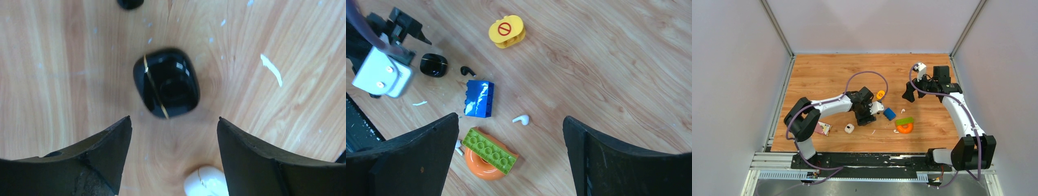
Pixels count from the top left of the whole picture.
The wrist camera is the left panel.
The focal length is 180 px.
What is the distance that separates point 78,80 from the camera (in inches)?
5.73

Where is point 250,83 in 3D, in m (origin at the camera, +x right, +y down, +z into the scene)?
(0.061, -0.013, 0.147)

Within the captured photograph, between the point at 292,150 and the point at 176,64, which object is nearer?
the point at 176,64

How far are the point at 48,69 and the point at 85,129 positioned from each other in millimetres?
62

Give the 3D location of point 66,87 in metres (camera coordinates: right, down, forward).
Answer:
(-0.093, -0.010, 0.149)

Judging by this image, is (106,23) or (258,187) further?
(106,23)

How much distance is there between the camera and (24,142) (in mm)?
177

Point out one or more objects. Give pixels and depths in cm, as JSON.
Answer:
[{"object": "black charging case", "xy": [166, 83], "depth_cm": 12.2}]

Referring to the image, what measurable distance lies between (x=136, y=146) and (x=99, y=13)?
0.399ft

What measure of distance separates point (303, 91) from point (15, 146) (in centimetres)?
28.1

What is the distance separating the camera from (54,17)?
12.4 centimetres

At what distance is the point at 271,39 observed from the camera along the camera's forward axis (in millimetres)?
131

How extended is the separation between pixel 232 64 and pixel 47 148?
0.653 ft

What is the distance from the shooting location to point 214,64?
0.139 meters

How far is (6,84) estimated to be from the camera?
0.148 metres

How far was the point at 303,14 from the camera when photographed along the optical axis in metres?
0.123

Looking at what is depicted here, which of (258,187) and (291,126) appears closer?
(258,187)

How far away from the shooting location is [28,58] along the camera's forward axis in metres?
0.137
